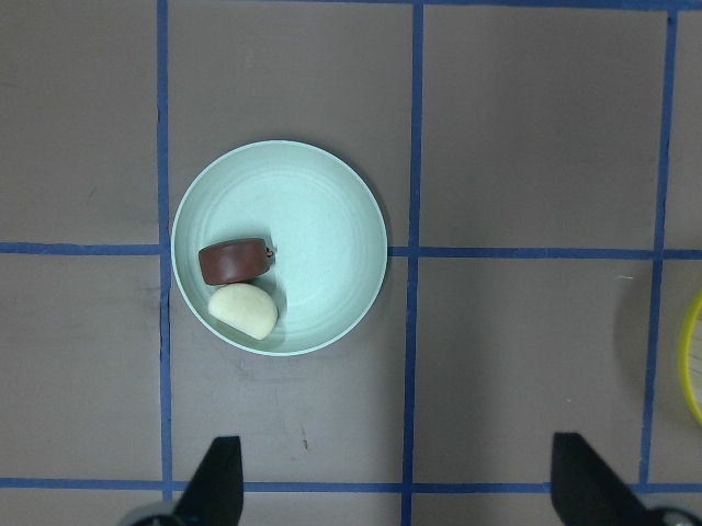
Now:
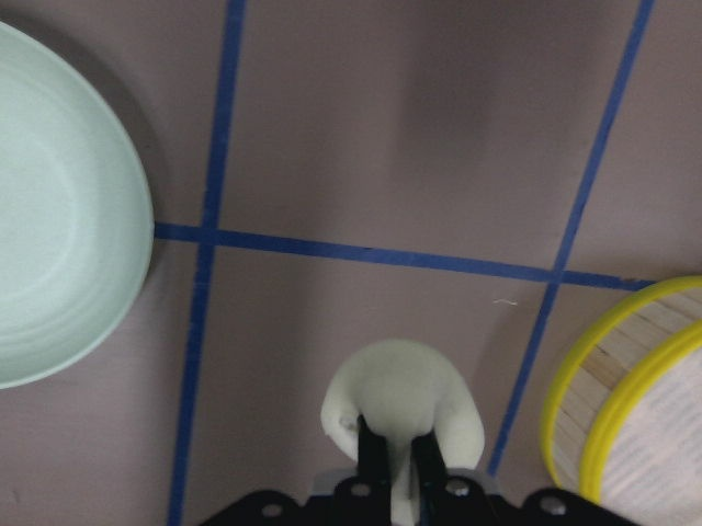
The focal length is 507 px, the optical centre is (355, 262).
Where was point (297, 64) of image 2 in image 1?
[456, 142]
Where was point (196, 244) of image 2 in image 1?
[407, 257]
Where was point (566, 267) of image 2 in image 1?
[664, 247]
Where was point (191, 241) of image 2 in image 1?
[403, 256]
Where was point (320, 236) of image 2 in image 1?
[483, 243]
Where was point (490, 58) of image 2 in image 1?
[573, 118]
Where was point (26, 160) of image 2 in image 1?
[314, 218]
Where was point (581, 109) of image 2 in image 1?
[644, 137]
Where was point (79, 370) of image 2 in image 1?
[342, 348]
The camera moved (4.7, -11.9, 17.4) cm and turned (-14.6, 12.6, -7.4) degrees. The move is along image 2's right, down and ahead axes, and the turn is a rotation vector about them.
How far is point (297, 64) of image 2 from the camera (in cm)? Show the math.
Match in image 1: (456, 142)
Lens distortion: small
Corrected for the turn = (456, 142) rotated by (14.6, -12.6, 7.4) degrees = (371, 7)
Parallax in x = 371 - 297 = 74 px
Pixels from centre = 371 - 355 = 16 px
Depth = (focal length × move right - pixels from centre × move ahead) / parallax = (507 × 4.7 - 16 × 17.4) / 74 = (2382.9 - 278.4) / 74 = 2104.5 / 74 = 28.4 cm
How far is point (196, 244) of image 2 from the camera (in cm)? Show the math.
Match in image 1: (407, 257)
Lens distortion: small
Corrected for the turn = (407, 257) rotated by (14.6, -12.6, 7.4) degrees = (303, 124)
Parallax in y = 124 - 244 = -120 px
Pixels from centre = 124 - 262 = -138 px
Depth = (focal length × move down - pixels from centre × move ahead) / parallax = (507 × (-11.9) - (-138) × 17.4) / (-120) = (-6033.3 - (-2401.2)) / (-120) = -3632.1 / (-120) = 30.3 cm
